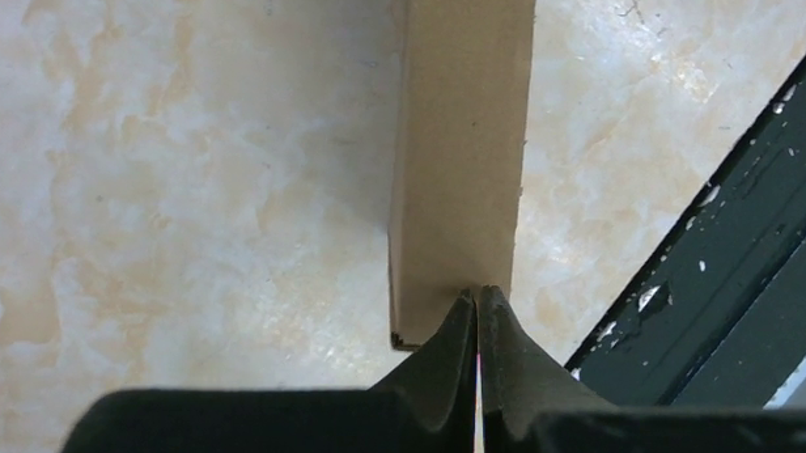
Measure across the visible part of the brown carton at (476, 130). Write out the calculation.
Physical size ≈ 3.1 cm
Opposite edges: (401, 125), (523, 134)
Apparent size = √((523 − 401)² + (134 − 125)²) = 122 px
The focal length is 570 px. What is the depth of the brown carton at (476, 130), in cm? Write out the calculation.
Distance from the camera = focal length × physical size ÷ apparent size = 570 × 3.1 ÷ 122 = 14.5 cm
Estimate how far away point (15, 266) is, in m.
0.261
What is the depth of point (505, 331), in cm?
11.2
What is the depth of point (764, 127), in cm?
30.3
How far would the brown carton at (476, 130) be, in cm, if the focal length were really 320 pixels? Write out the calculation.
Distance from the camera = focal length × physical size ÷ apparent size = 320 × 3.1 ÷ 122 = 8.1 cm
